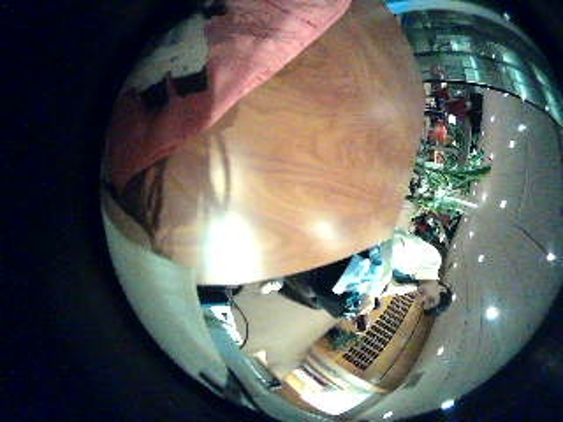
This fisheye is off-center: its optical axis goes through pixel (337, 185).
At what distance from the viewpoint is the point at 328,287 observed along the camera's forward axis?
0.462 meters

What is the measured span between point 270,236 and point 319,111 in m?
0.129

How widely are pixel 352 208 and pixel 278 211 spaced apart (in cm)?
11.7

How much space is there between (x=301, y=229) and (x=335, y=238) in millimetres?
69

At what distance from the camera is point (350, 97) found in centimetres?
14.1

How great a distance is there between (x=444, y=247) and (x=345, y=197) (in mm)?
6773

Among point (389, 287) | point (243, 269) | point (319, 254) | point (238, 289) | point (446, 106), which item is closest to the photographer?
point (243, 269)

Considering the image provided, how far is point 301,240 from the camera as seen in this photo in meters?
0.143

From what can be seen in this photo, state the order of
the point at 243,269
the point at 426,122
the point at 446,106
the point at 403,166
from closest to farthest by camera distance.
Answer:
the point at 243,269 → the point at 403,166 → the point at 446,106 → the point at 426,122

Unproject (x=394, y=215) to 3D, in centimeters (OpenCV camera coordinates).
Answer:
(18.1, 9.4, 39.3)

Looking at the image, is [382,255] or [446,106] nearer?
[382,255]

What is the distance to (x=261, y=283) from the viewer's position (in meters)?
0.891

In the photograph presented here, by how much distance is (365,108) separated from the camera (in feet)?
0.540

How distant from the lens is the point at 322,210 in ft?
0.510

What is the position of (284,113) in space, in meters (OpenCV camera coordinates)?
(-0.044, -0.059, 0.095)

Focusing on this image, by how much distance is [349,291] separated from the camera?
0.400 meters

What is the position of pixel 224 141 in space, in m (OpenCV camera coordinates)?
(-0.077, -0.030, 0.070)

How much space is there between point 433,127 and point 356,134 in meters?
4.786

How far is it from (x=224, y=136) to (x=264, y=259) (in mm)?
117

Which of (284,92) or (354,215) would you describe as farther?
(354,215)

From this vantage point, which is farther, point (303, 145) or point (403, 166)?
point (403, 166)

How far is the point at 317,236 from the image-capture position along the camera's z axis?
0.527 ft

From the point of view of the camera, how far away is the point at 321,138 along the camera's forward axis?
128mm
